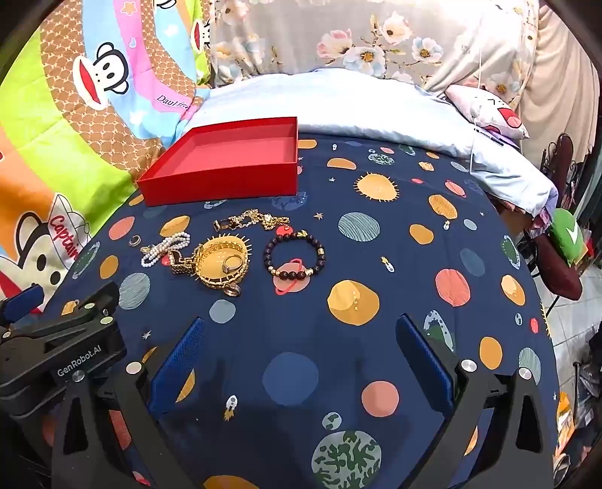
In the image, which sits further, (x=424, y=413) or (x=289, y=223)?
(x=289, y=223)

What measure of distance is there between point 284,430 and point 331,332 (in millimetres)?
89

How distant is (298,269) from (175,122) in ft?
1.693

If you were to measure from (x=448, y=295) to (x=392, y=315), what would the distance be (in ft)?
0.231

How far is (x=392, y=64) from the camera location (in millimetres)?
838

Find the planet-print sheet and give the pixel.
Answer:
(376, 233)

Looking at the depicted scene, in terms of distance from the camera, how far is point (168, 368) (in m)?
0.068

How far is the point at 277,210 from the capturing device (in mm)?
289

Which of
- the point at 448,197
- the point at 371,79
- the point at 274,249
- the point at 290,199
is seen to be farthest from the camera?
the point at 371,79

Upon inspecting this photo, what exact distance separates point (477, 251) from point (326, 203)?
0.215 metres

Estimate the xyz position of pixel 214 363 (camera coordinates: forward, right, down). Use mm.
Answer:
(164, -71, 89)

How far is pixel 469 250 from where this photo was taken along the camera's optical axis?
9.65 inches

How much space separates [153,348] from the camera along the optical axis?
16.3cm

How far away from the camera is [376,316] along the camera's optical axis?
193 millimetres

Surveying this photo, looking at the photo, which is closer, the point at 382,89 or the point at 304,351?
the point at 304,351

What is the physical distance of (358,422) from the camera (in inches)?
5.26

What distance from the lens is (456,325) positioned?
18.0 cm

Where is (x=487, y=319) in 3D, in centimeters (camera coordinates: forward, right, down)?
(18.1, 19.4, 7.0)
